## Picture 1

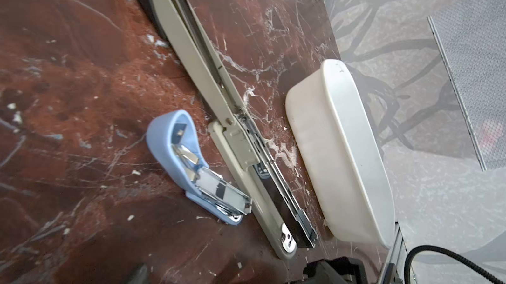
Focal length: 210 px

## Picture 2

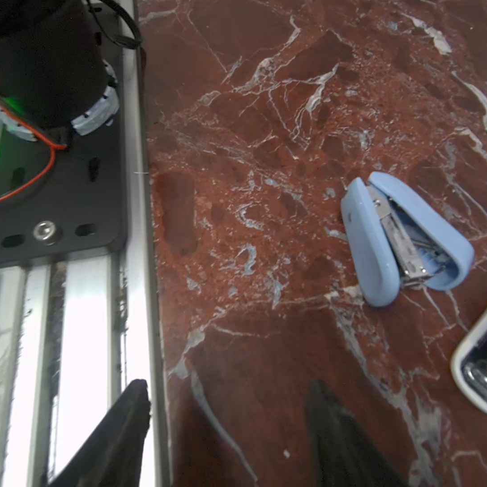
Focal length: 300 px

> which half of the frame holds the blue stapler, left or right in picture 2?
right
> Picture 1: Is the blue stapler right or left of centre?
left
